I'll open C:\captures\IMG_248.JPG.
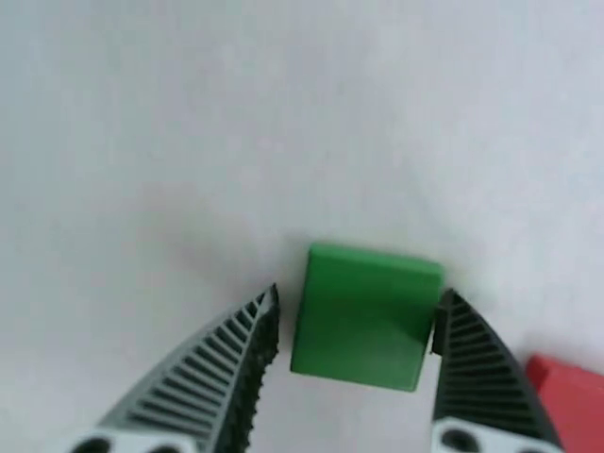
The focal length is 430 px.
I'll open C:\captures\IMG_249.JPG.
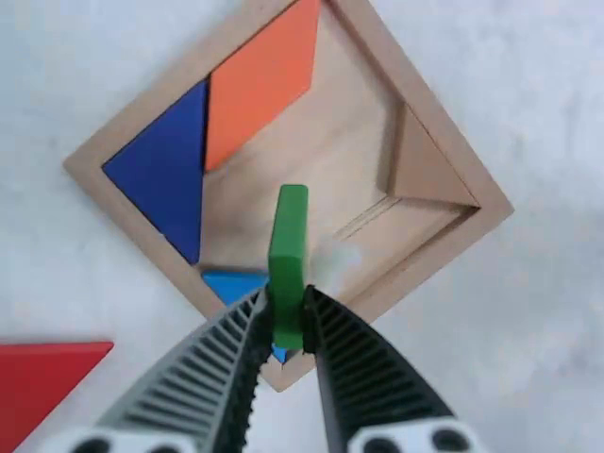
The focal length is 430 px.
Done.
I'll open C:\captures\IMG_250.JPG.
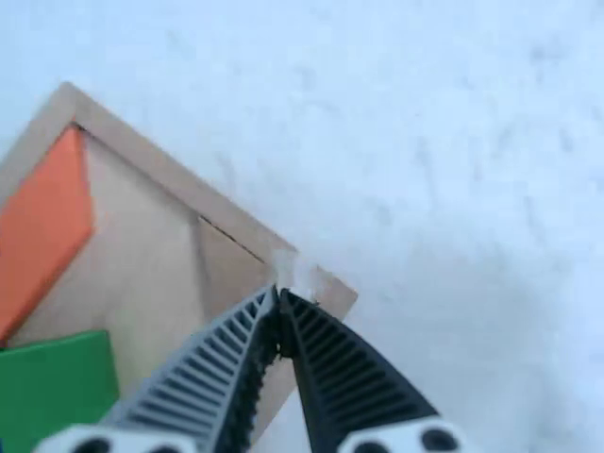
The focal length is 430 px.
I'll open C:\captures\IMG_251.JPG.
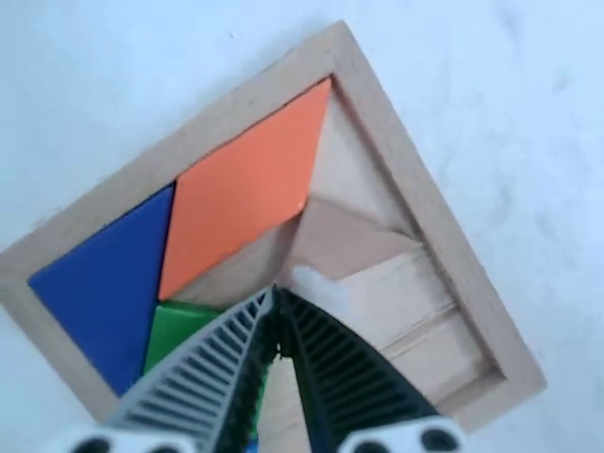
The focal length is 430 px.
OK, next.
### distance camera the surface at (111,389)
The z-distance from the camera to the surface at (111,389) is 130 mm.

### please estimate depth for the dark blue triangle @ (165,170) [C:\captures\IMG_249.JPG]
The dark blue triangle @ (165,170) sits 157 mm from the camera.

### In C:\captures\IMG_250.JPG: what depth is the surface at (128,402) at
The surface at (128,402) sits 84 mm from the camera.

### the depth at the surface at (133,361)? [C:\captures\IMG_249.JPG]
From the lens, the surface at (133,361) is about 178 mm away.

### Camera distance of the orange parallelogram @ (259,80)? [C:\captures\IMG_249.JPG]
The estimated depth of the orange parallelogram @ (259,80) from the camera is 156 mm.

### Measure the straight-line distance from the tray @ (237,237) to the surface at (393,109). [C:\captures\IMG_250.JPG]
Taking depth into account, the tray @ (237,237) and the surface at (393,109) are 74 mm apart.

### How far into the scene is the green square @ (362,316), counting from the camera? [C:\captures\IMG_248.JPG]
Along the camera's viewing axis, the green square @ (362,316) is 123 mm out.

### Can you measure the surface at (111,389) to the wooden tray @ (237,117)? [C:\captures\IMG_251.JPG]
The vector from the surface at (111,389) to the wooden tray @ (237,117) has a length of 90 mm.

